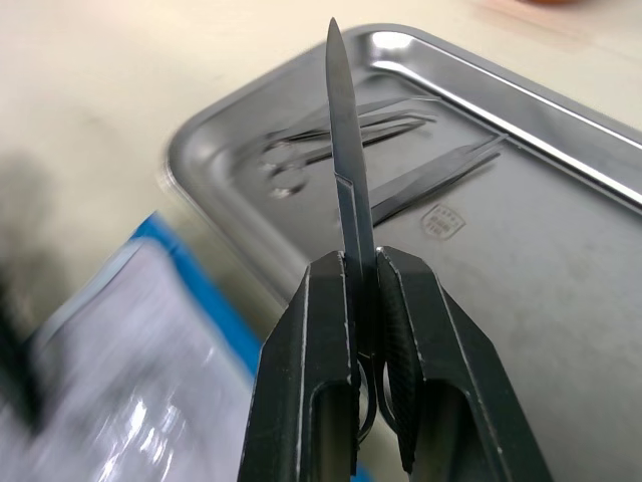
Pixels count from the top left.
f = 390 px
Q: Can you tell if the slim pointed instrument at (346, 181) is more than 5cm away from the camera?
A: Yep.
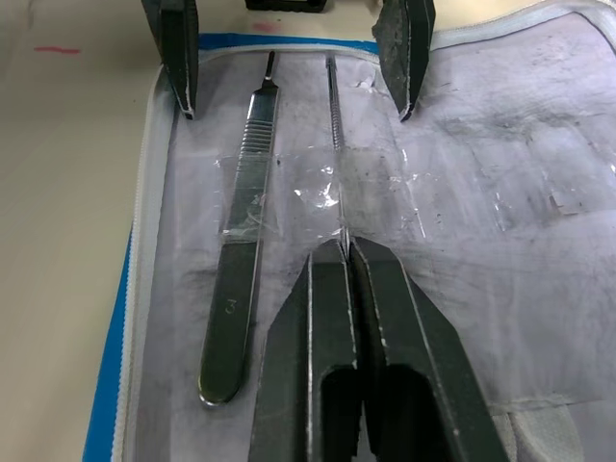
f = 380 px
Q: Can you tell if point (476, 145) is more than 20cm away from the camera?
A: Nope.
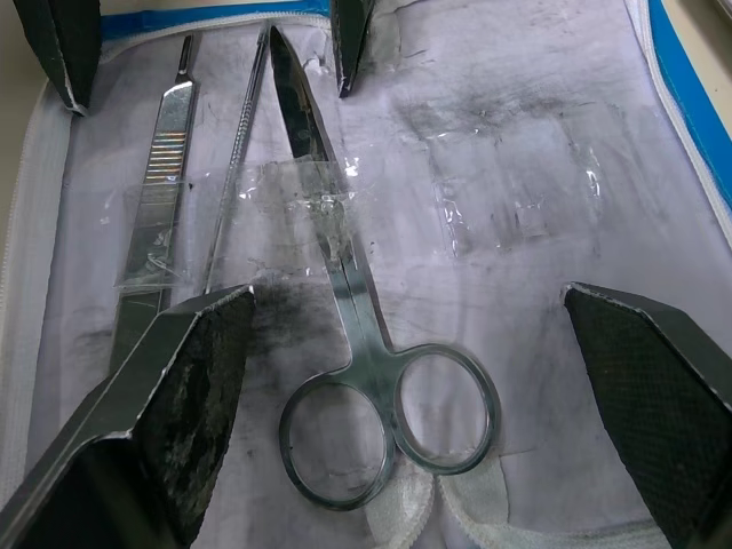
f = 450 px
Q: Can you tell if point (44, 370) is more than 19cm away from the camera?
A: Nope.
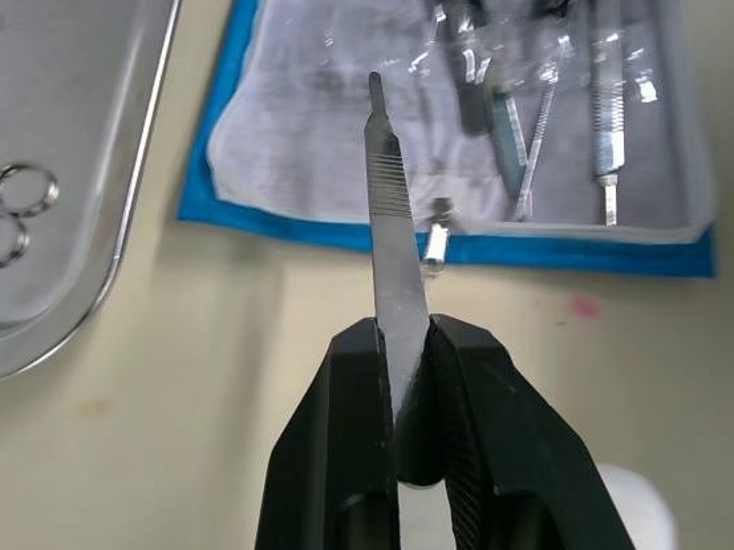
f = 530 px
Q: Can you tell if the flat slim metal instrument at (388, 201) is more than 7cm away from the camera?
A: Yep.
